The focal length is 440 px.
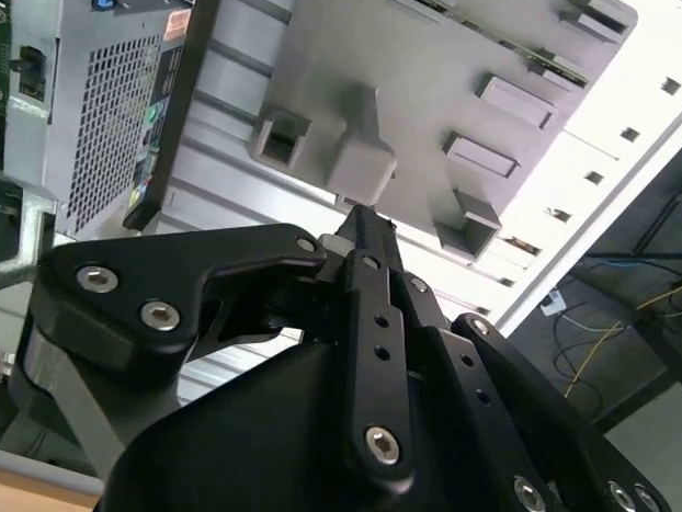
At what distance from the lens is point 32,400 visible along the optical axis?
79 mm

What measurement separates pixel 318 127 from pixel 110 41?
0.165m

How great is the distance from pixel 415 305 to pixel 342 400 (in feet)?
0.163

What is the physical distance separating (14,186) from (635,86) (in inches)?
19.25

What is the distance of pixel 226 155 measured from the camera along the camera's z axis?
358 mm

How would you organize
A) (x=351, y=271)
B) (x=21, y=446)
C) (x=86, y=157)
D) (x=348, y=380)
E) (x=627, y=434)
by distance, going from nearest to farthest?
1. (x=348, y=380)
2. (x=351, y=271)
3. (x=86, y=157)
4. (x=627, y=434)
5. (x=21, y=446)

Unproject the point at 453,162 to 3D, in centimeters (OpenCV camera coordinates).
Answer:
(9.0, -7.5, 34.7)

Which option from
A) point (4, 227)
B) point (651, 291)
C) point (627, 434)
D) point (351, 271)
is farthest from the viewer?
point (627, 434)

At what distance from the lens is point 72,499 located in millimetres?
877

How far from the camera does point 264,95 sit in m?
0.327

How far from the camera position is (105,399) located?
0.217ft

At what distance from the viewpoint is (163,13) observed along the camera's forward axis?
245 mm

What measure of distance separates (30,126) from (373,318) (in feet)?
0.569

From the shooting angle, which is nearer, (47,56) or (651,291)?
(47,56)

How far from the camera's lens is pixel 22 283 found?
22.7 cm

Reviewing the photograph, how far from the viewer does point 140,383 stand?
70 millimetres

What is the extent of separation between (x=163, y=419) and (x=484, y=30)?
12.53 inches

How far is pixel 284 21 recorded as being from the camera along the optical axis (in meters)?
0.304

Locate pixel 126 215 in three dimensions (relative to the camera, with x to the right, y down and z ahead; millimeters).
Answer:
(-166, -31, 333)

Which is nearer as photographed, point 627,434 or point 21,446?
point 627,434

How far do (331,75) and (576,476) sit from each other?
0.296 m

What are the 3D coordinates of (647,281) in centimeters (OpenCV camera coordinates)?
(95.4, 7.9, 134.6)

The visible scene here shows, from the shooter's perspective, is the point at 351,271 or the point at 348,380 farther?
the point at 351,271
